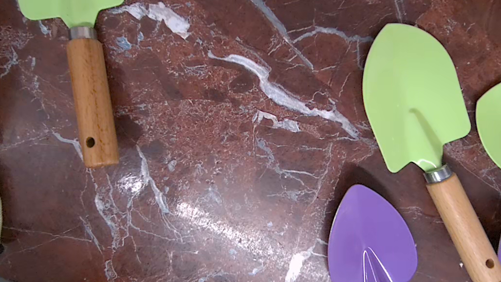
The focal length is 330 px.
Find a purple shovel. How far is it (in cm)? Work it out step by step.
Location: (371, 244)
Endpoints: (329, 270), (413, 273)
Span in the image = sqrt((413 - 329)^2 + (273 - 270)^2) = 84 px
True span: about 7.1 cm
Depth = focal length * true span / span in the image = 330 * 7.1 / 84 = 27.9 cm
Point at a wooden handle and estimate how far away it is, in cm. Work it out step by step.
Location: (85, 49)
Endpoints: (84, 38), (101, 166)
Span in the image = sqrt((101 - 84)^2 + (166 - 38)^2) = 129 px
True span: about 8.0 cm
Depth = focal length * true span / span in the image = 330 * 8.0 / 129 = 20.5 cm
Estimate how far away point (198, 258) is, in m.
0.269
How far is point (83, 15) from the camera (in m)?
0.225
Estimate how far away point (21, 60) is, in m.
0.236
